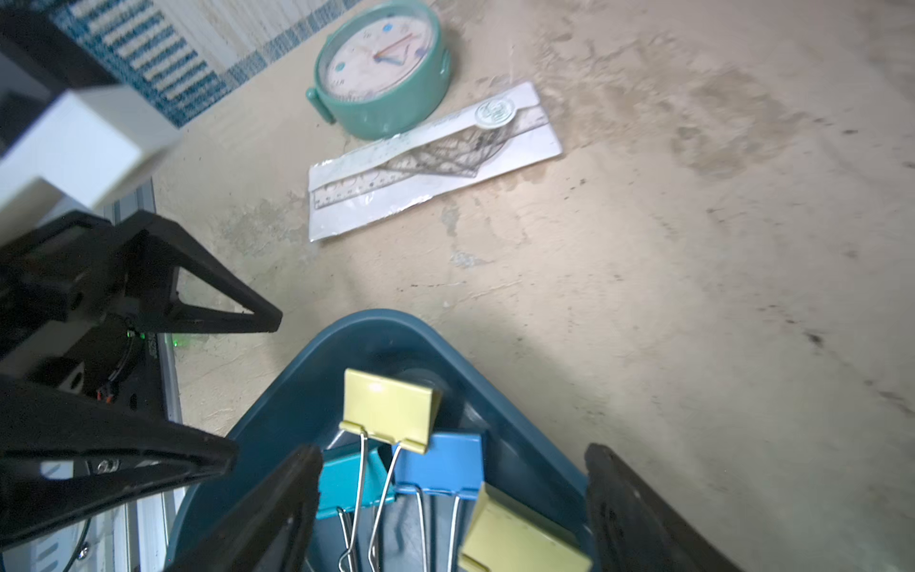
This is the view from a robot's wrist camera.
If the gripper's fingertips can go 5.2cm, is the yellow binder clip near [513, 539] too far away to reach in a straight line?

yes

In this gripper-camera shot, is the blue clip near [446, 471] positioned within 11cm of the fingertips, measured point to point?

yes

